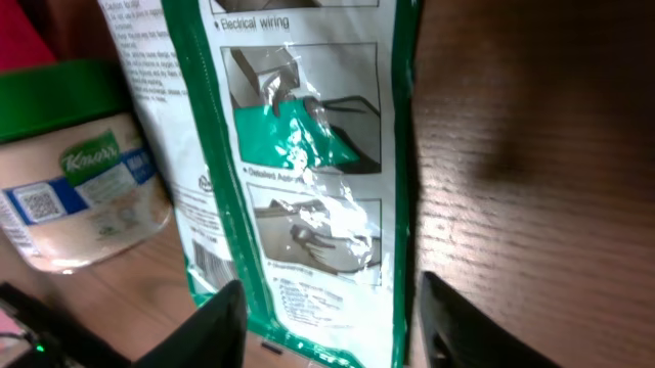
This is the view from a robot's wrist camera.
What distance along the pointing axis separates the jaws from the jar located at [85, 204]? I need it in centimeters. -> Roughly 4.9cm ahead of the tips.
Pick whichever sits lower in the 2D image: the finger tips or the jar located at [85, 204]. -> In the 2D image, the finger tips appear lower than the jar located at [85, 204].
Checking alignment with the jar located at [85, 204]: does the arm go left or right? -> From what I can see, left.
